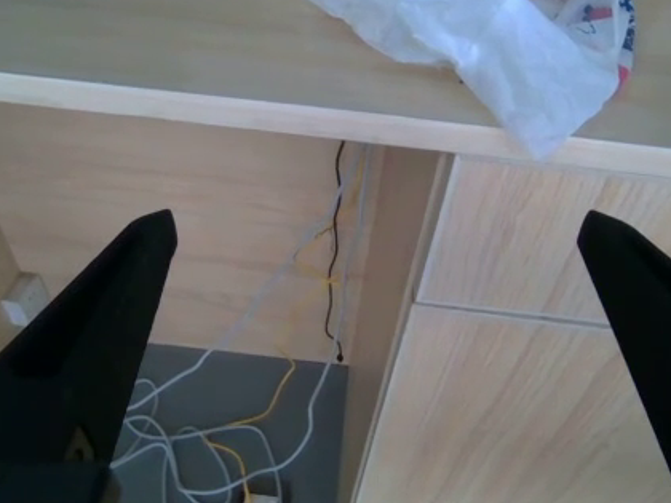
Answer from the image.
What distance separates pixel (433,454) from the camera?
About 21.3 inches from the camera.
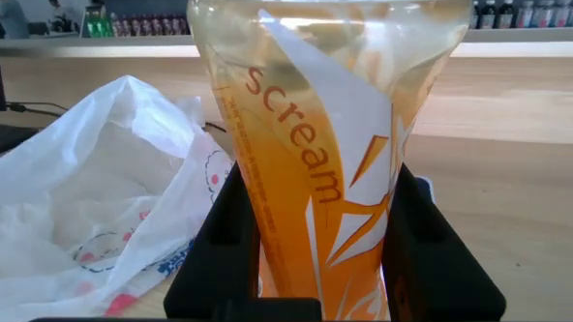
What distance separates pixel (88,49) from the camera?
About 22.6 inches from the camera.
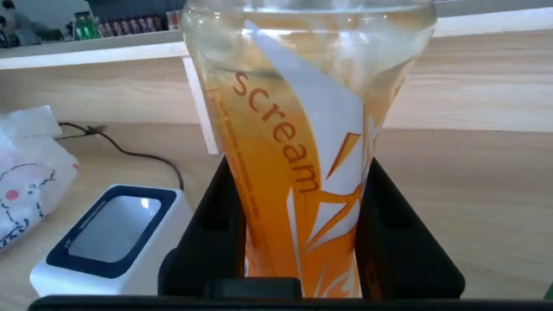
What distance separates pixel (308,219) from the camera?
About 3.1 inches from the camera.
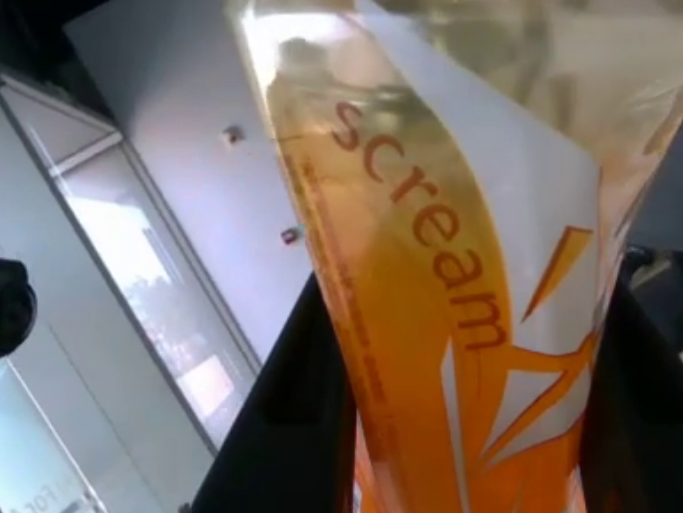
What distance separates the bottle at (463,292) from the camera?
About 2.8 inches from the camera.
